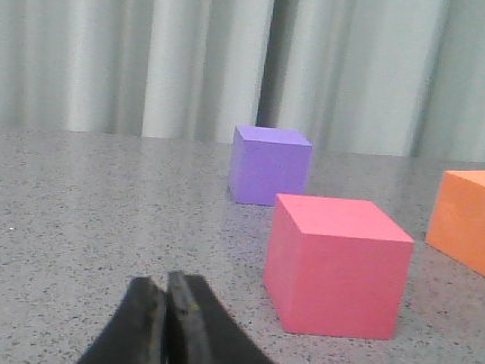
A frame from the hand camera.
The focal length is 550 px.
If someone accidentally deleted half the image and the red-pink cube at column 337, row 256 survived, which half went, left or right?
Left
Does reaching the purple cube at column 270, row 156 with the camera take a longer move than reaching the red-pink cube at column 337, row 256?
Yes
